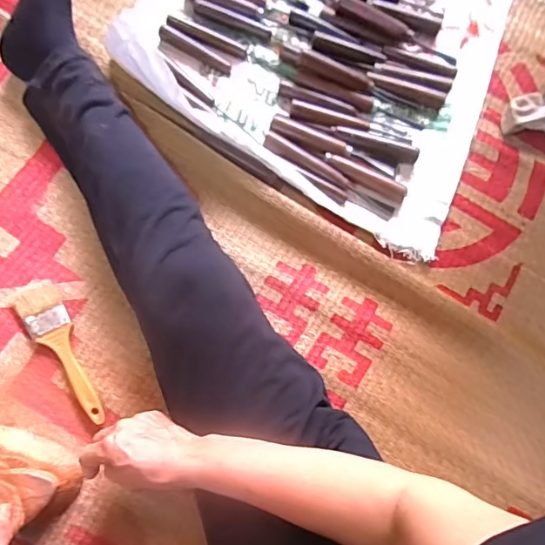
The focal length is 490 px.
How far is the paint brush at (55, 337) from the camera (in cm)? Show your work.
Edge pixels: (26, 288), (104, 423)
Physical span across the view ~ 18.0 cm
Span in the image = sqrt((104 - 26)**2 + (423 - 288)**2) = 156 px
Distance = focal length * physical span / span in the image = 490 * 18.0 / 156 = 56.5 cm
